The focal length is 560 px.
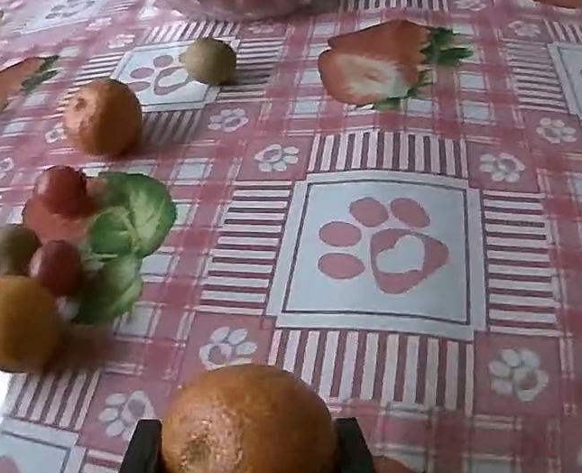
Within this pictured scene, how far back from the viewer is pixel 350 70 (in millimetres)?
277

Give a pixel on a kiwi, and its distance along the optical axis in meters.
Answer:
(209, 60), 0.272 meters

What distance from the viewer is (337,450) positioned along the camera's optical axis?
0.330 feet

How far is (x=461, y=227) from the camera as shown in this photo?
0.666 ft

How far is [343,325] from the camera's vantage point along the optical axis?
18.3 centimetres

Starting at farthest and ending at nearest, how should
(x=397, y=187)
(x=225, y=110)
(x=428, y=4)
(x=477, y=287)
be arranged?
(x=428, y=4) → (x=225, y=110) → (x=397, y=187) → (x=477, y=287)

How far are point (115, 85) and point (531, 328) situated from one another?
8.07 inches

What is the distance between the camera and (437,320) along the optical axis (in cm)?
17.9

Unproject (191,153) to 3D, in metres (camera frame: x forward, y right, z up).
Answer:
(0.253, -0.045, 0.039)

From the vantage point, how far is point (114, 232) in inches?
8.97

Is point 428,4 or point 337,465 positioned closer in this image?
point 337,465

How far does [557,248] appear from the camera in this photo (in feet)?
0.628

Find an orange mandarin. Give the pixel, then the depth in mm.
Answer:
(250,453), 92 mm

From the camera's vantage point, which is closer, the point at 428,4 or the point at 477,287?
the point at 477,287

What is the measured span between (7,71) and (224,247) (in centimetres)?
25.8

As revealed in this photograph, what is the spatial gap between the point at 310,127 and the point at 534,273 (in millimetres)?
119

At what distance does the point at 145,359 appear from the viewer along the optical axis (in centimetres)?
18.6

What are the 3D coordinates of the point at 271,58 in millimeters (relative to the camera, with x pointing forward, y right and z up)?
(297, -10, 99)

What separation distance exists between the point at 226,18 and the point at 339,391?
246 millimetres
